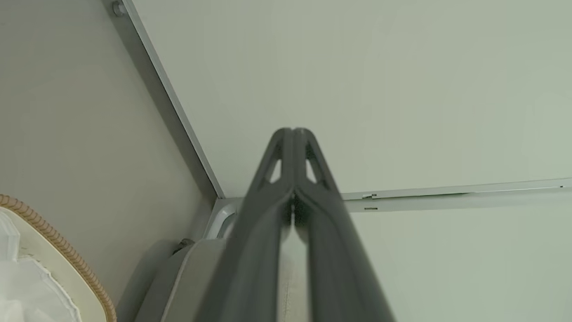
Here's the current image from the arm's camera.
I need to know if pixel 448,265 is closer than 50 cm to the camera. No.
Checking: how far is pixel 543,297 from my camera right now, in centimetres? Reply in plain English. Pixel 543,297 appears at a camera distance of 106.2 cm.
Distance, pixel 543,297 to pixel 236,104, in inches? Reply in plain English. Pixel 543,297 and pixel 236,104 are 43.6 in apart.
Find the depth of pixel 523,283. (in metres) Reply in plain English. From where the picture was taken, pixel 523,283 is about 1.034 m away.
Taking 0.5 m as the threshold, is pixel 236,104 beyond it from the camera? Yes.
